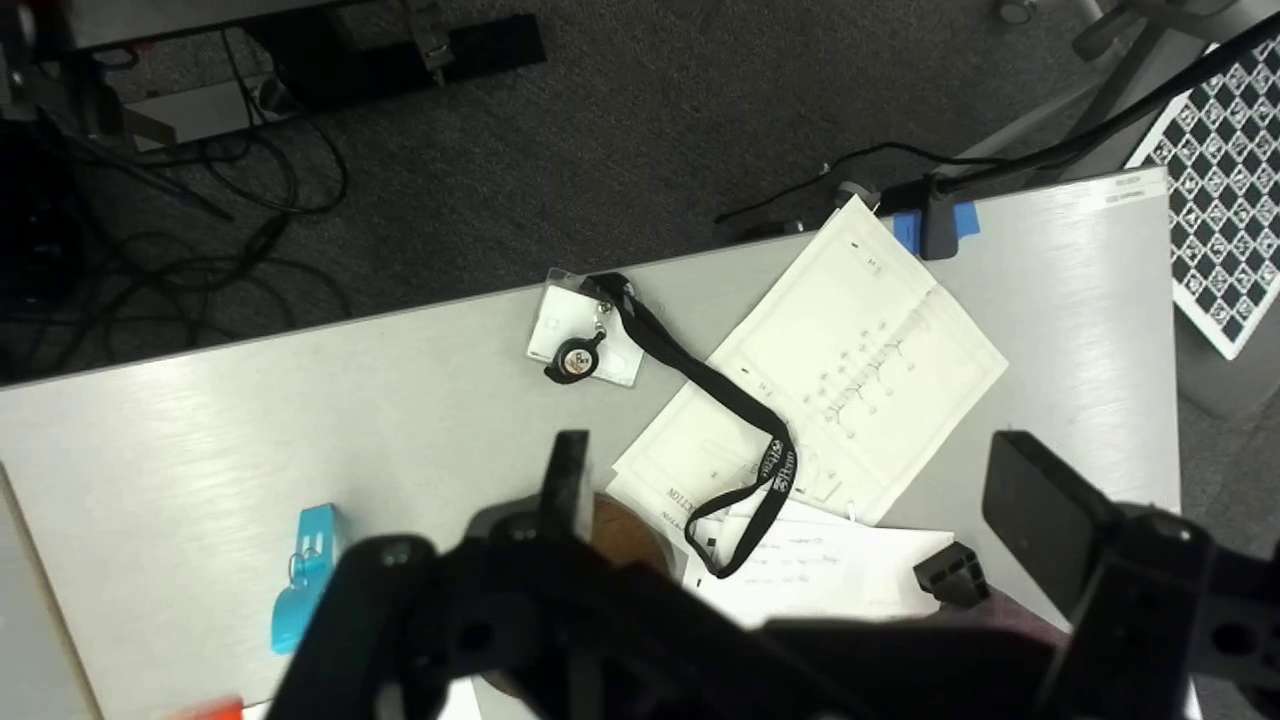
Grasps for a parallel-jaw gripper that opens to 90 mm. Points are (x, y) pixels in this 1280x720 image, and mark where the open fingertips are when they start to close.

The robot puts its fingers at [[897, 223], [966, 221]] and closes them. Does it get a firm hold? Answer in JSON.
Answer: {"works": true}

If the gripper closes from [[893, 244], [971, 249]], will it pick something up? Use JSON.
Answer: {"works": true}

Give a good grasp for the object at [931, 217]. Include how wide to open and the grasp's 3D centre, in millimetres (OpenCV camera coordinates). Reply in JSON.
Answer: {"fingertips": [[902, 216], [961, 219]], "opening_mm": 53, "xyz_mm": [232, -115, 588]}

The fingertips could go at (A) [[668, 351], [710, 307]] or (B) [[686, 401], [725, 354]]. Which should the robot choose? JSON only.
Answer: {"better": "B", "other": "finger_hits_object"}

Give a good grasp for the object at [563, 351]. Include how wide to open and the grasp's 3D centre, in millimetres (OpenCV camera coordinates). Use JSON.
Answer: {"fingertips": [[685, 396], [730, 360]], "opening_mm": 45, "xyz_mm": [51, 13, 570]}

